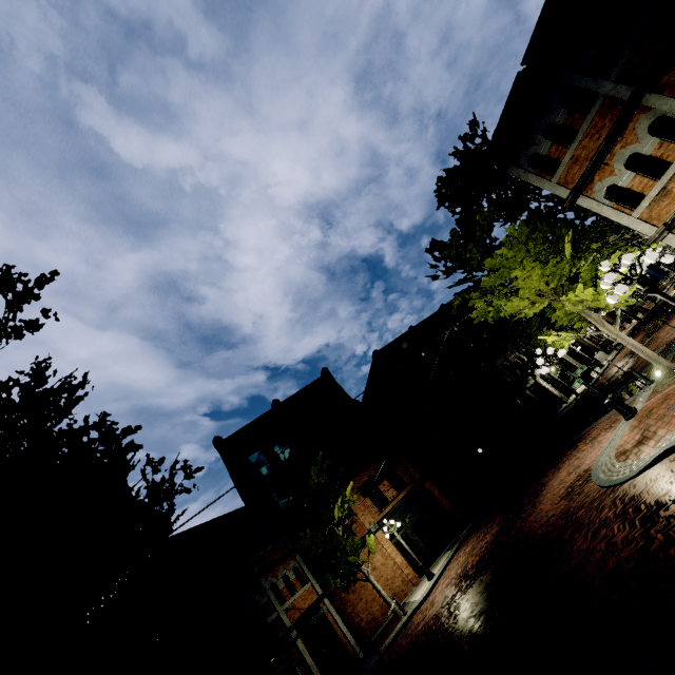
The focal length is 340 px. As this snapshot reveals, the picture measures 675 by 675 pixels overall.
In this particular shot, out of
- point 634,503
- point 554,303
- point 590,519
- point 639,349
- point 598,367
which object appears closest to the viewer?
point 634,503

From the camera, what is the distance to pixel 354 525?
2223 centimetres

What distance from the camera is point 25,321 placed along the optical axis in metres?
5.29

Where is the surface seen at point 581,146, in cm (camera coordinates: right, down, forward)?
(814, -638, 1125)

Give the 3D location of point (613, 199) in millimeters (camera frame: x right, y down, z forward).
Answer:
(9710, -4846, 11883)

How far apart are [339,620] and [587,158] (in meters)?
24.0

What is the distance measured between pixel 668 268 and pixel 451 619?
20.1 m

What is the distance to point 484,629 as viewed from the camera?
884 cm

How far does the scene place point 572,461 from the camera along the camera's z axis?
14273mm

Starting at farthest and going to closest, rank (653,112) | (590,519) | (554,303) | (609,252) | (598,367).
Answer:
(598,367) > (609,252) > (554,303) > (653,112) > (590,519)

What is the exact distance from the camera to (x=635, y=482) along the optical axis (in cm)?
826

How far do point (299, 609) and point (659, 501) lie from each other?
1622 centimetres

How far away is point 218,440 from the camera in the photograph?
24.3m

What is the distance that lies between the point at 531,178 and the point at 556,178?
33.6 inches

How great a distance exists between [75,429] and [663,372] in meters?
18.5

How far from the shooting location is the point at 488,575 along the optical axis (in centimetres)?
1184

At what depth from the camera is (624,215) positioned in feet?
36.4

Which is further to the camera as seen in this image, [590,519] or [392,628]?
[392,628]

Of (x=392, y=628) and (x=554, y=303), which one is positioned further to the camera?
(x=392, y=628)

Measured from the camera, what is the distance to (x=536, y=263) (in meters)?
12.8

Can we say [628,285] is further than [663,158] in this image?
No

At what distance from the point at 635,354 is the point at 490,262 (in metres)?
15.6

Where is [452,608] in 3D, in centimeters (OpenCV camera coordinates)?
(420, 984, 1227)
